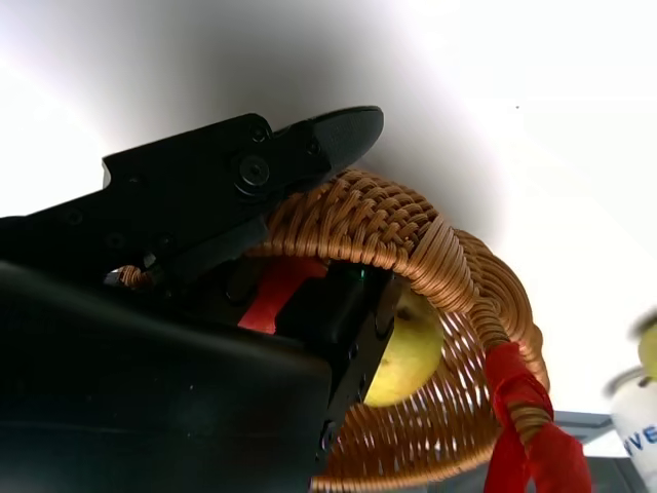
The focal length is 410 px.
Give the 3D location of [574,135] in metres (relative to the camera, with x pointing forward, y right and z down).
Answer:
(0.213, 0.129, -0.061)

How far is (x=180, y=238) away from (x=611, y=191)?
0.264 m

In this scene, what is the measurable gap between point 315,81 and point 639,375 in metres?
0.482

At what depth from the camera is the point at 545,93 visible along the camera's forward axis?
19.4cm

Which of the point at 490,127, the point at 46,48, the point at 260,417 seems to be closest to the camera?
the point at 260,417

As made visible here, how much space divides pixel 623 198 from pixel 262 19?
23.6cm

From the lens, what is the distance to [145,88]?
0.572ft

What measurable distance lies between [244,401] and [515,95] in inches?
7.47

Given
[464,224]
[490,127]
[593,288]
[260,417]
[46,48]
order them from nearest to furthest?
[260,417], [46,48], [490,127], [464,224], [593,288]

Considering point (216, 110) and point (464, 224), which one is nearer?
point (216, 110)

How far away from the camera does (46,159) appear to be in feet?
0.633

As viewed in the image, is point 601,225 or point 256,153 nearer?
point 256,153

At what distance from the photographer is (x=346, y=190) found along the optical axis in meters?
0.136

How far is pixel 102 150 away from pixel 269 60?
93mm

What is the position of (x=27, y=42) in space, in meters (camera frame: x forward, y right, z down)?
(0.157, -0.119, -0.081)

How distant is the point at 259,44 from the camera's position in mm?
166

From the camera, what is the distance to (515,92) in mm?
193

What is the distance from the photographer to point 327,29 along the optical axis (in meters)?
0.164

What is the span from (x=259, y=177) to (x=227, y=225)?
0.012m

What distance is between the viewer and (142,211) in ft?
0.231

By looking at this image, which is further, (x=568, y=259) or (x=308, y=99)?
(x=568, y=259)

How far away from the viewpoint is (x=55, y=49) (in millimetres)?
160

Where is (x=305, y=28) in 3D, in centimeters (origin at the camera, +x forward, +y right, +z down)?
(16.3, -1.1, -9.0)
